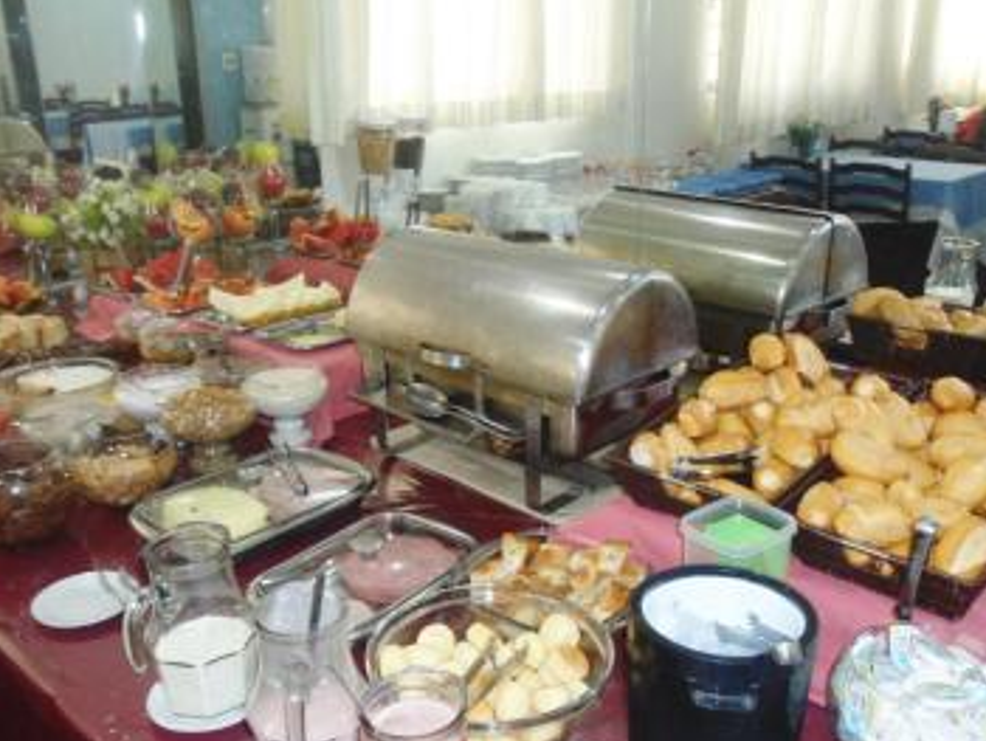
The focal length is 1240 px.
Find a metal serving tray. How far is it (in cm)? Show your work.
Pixel: (252, 480)
Edge pixels: (130, 517), (373, 480)
Apparent span = √((373 − 130)² + (517 − 480)²) = 246 px
Real span ≈ 32.1 cm
Distance from the camera = focal length × real span ÷ apparent span = 1240 × 32.1 ÷ 246 = 161.8 cm
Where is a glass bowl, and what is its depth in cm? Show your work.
Pixel: (488, 669)
Edge pixels: (381, 626), (601, 694)
Apparent span = √((601 − 381)² + (694 − 626)²) = 230 px
Real span ≈ 22.9 cm
Distance from the camera = focal length × real span ÷ apparent span = 1240 × 22.9 ÷ 230 = 123.5 cm
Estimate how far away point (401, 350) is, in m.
1.762
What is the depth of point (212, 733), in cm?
129.6
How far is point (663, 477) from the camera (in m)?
1.469
